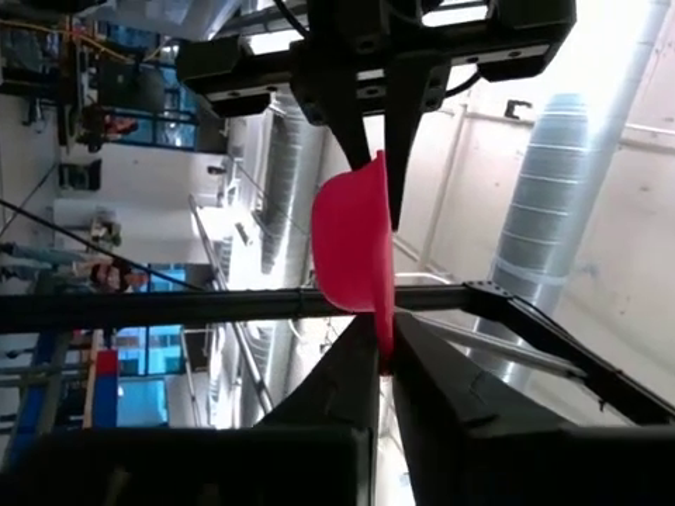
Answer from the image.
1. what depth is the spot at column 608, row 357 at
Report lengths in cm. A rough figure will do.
148
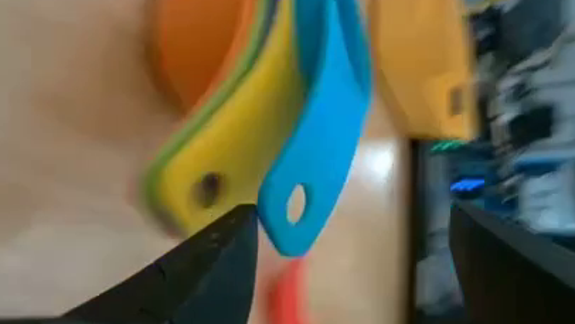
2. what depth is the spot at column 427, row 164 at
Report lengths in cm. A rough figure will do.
60
